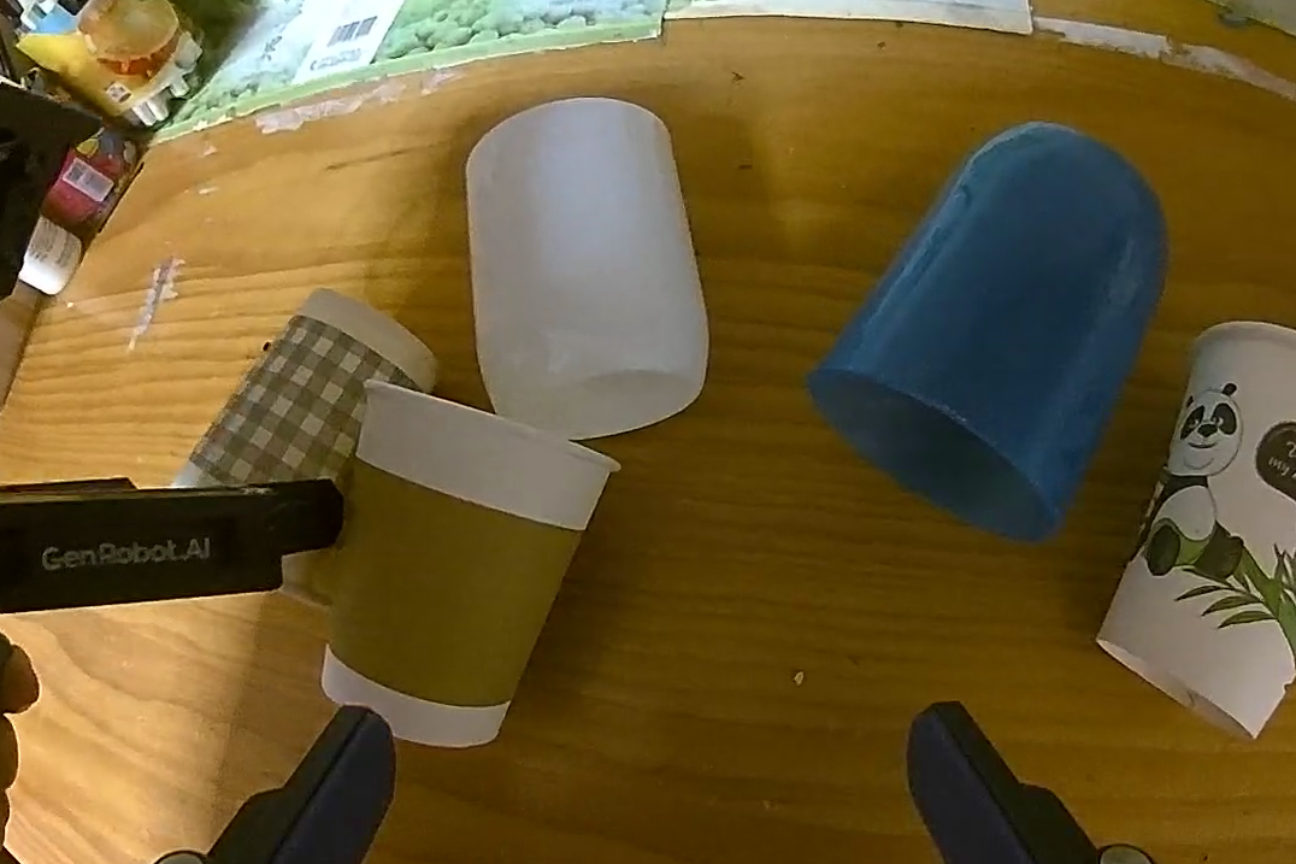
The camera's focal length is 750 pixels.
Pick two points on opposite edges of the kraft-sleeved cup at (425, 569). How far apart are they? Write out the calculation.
Actual size ≈ 5.6 cm
Opposite edges: (338, 543), (549, 608)
Apparent size = √((549 - 338)² + (608 - 543)²) = 221 px
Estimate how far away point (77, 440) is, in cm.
30.5
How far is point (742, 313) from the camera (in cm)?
22.3
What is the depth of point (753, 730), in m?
0.196
